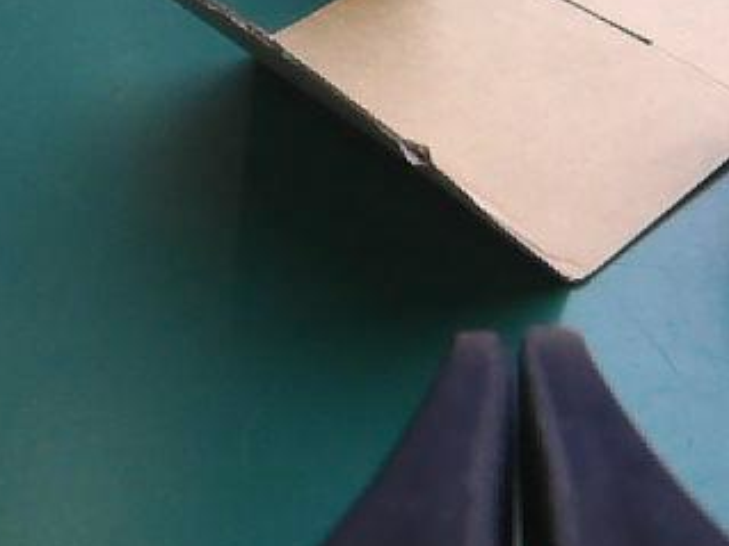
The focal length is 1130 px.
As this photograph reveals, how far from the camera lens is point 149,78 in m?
0.450

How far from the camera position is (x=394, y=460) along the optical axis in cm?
9.3

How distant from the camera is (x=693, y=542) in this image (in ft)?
0.257

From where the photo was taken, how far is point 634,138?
0.386m

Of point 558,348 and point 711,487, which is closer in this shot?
point 558,348

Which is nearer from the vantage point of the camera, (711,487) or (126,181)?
(711,487)

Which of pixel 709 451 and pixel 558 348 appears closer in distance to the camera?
pixel 558 348

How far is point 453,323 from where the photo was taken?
13.59 inches

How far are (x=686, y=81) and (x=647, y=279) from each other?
98mm

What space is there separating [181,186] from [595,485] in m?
0.333

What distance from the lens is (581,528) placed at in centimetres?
8.1

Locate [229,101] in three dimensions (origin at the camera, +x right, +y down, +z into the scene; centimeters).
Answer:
(-5.1, -6.5, 43.4)

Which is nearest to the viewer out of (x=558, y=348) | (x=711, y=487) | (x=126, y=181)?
(x=558, y=348)

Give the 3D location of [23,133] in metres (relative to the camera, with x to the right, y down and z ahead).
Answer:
(-0.126, -0.053, 0.439)

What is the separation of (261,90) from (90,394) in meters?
0.139

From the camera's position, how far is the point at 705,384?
1.037ft

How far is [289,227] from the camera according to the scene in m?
0.384

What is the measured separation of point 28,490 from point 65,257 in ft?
0.284

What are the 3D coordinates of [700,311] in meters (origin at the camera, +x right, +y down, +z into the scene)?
(0.100, 0.012, 0.332)

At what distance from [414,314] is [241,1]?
193 millimetres

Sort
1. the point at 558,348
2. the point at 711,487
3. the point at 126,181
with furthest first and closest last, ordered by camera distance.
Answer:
the point at 126,181, the point at 711,487, the point at 558,348

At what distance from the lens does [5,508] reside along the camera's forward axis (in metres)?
0.331

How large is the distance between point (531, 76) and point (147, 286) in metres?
0.156
